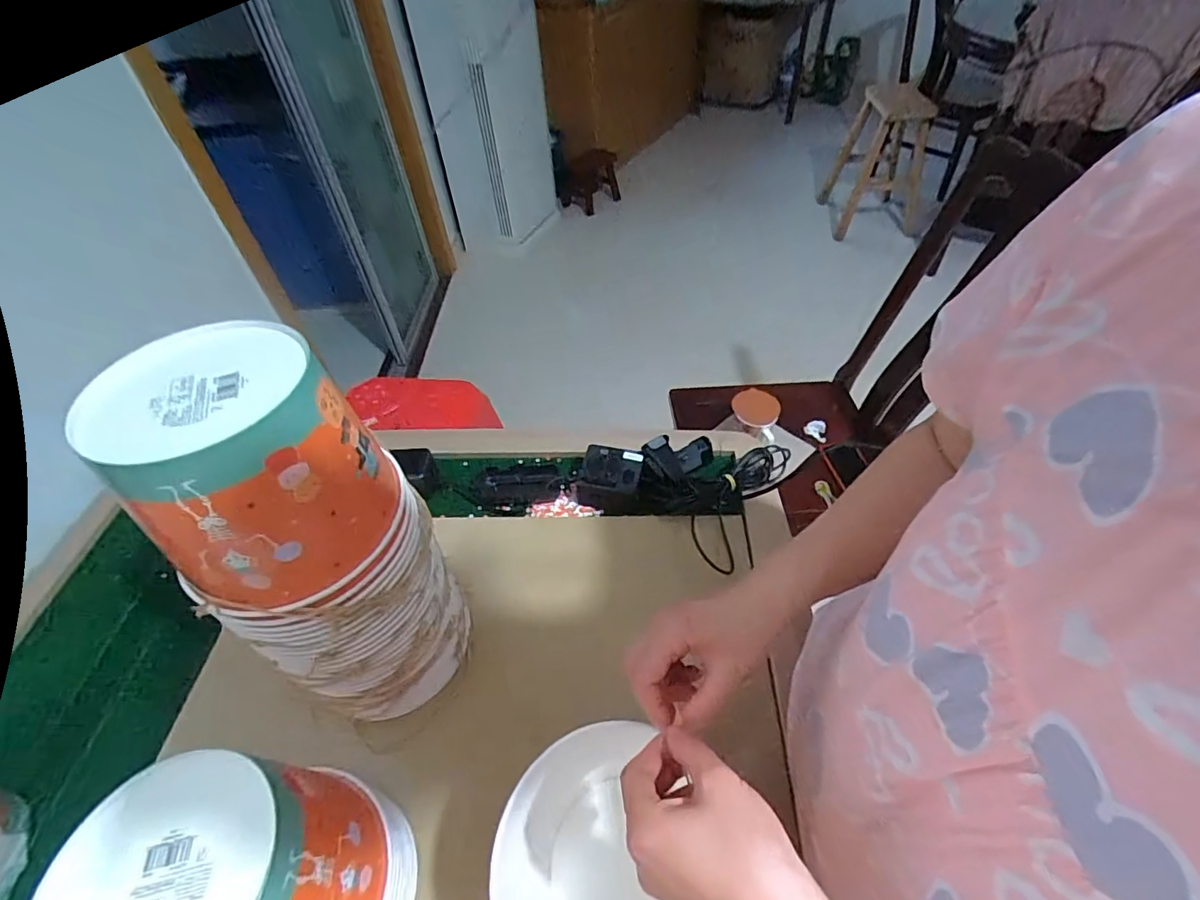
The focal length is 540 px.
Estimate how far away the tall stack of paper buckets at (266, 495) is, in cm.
44.4
